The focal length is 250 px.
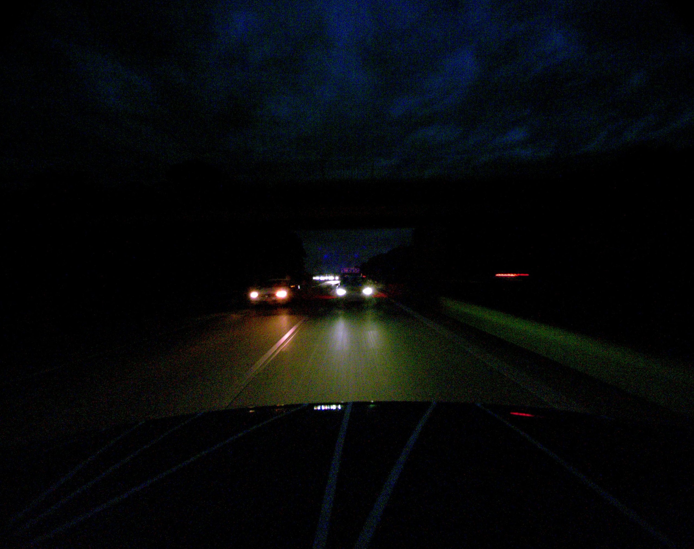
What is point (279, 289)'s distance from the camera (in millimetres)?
13468

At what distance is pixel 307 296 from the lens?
19.8 m

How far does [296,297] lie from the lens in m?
15.3

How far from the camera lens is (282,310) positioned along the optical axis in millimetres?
12539

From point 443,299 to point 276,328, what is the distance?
5.99 meters

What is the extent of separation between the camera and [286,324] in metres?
8.62

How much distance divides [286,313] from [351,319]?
3482mm

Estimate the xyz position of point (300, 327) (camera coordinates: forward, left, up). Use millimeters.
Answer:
(8082, 1493, -1708)

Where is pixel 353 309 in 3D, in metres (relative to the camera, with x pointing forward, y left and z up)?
(11.21, -0.29, -1.59)

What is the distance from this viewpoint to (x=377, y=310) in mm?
10706

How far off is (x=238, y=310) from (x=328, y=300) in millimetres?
5536

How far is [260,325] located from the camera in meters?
8.56

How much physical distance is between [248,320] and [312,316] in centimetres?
248

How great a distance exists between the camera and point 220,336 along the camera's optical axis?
23.8 feet

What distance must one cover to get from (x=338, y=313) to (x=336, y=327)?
8.69 ft

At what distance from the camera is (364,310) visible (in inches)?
436

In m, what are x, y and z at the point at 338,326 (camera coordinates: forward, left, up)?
(8.20, 0.29, -1.70)

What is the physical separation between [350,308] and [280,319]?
339cm
